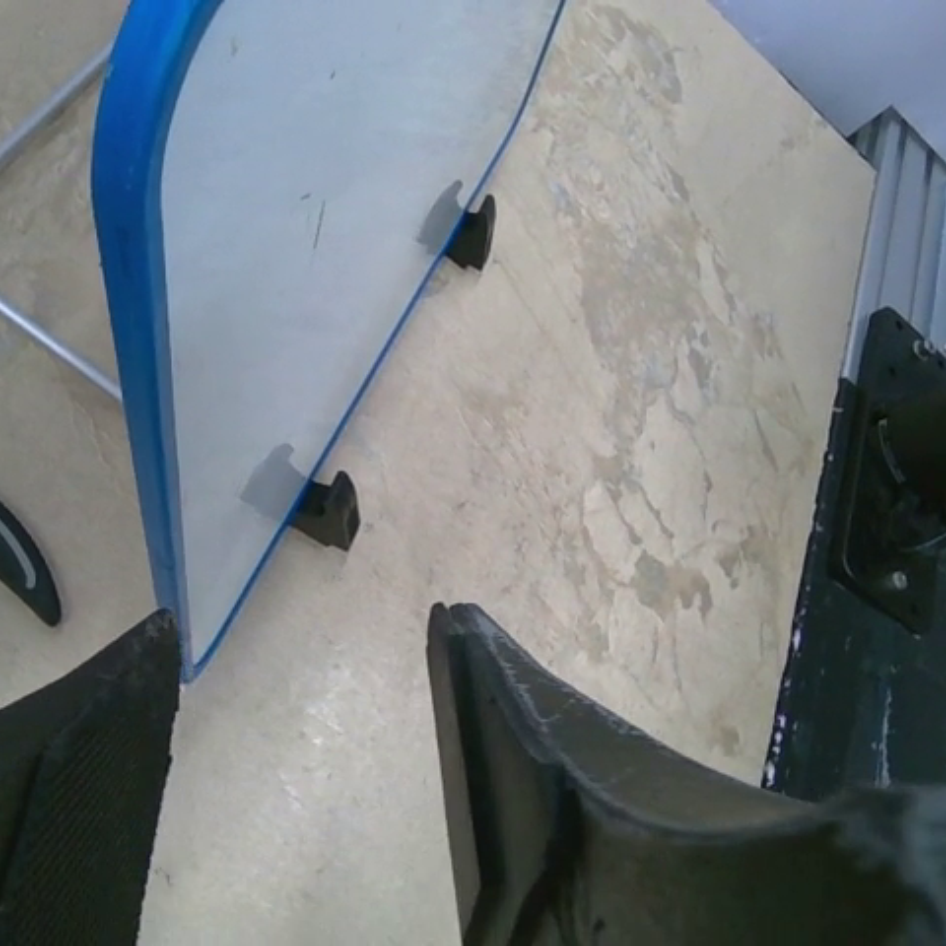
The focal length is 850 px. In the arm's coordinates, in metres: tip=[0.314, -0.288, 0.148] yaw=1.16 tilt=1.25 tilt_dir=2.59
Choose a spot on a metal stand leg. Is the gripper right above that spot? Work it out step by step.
Metal stand leg: pixel (18, 318)
Where the gripper would land: (158, 704)
Offset right in the picture ≈ -0.058 m
Offset up in the picture ≈ 0.118 m
Picture right, in the arm's axes = (cos(yaw), sin(yaw)) = (cos(1.16), sin(1.16)) = (0.399, 0.917)
Picture up, in the arm's axes = (-sin(yaw), cos(yaw)) = (-0.917, 0.399)
Move = offset right × picture right + offset up × picture up = -0.058 × (0.399, 0.917) + 0.118 × (-0.917, 0.399) = (-0.131, -0.006) m
Goal = tip + move = (0.314, -0.288) + (-0.131, -0.006) = (0.183, -0.294) m
Length of the move = √((-0.131)² + (-0.006)²) = 0.131 m
Lined up (within 0.02 m)? 0.131 ≥ 0.02, so no
